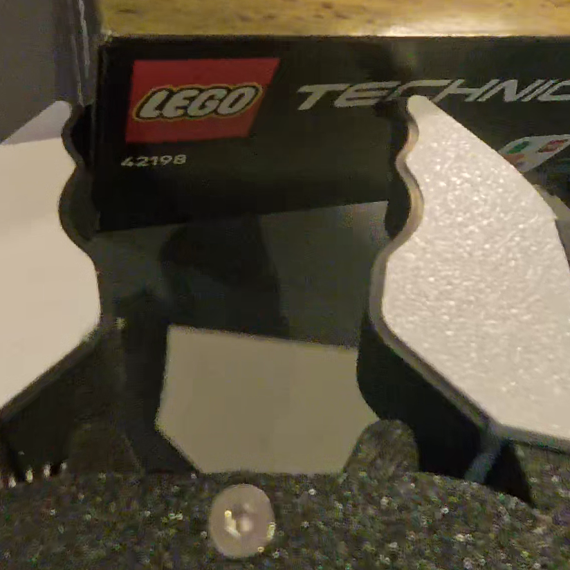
Along the camera's viewing axis, pixel x=446, y=553 is 0.056 metres out.
Between pixel x=234, y=68 and pixel x=405, y=291, the distance is 0.052 metres.
When pixel x=234, y=68 and pixel x=55, y=39 are compared by distance to the camera, the closer is pixel x=234, y=68.
The range from the camera to pixel x=7, y=515 is 0.055 metres.
The straight-line distance between pixel x=446, y=553 and pixel x=55, y=39 is 0.190 metres.
The camera sees pixel x=405, y=291 at a depth of 0.081 metres.
